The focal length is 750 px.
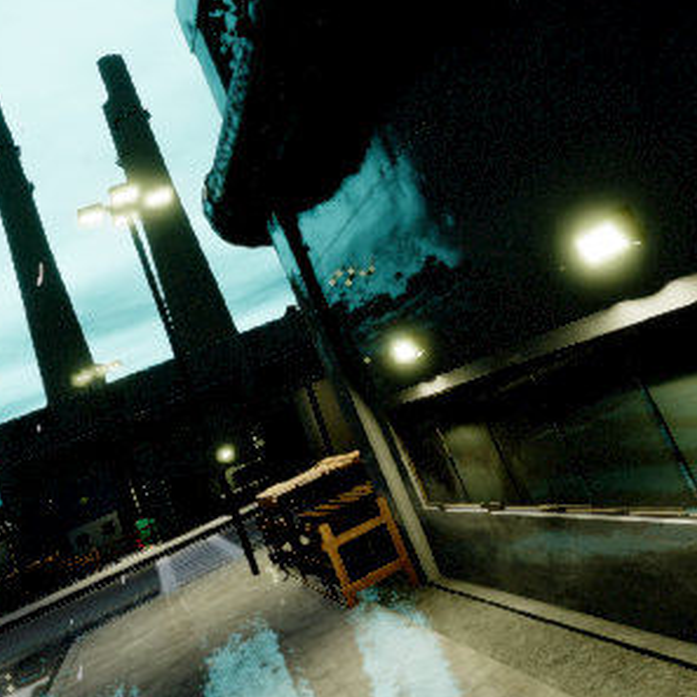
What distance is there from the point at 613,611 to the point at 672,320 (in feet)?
11.3

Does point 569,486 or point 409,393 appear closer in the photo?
point 569,486

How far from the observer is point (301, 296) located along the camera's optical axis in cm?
1288

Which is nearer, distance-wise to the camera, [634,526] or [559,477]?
[634,526]

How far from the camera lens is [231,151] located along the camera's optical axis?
9.60m

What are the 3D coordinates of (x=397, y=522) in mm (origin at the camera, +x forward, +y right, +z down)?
(12487, 741, 2541)

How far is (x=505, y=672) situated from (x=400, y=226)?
4.50 meters

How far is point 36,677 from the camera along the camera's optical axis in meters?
20.2

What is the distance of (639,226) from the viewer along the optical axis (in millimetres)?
5199

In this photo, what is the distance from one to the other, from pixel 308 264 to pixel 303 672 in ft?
18.3

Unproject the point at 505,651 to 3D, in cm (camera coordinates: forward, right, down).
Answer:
(852, 158, 296)

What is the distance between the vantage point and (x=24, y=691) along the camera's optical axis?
1904 cm

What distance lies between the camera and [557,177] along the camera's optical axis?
5758 mm

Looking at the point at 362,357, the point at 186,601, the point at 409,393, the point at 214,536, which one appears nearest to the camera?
the point at 409,393

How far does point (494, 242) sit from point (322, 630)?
7015mm

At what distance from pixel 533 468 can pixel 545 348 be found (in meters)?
1.88

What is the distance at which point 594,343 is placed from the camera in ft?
21.0

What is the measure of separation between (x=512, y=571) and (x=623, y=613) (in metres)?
2.08

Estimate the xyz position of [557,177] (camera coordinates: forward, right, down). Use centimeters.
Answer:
(576, 162, -136)

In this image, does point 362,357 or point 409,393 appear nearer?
point 409,393

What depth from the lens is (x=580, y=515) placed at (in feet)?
25.3

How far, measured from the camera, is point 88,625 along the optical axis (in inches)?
1004

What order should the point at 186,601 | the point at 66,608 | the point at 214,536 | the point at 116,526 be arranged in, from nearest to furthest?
the point at 186,601
the point at 66,608
the point at 214,536
the point at 116,526
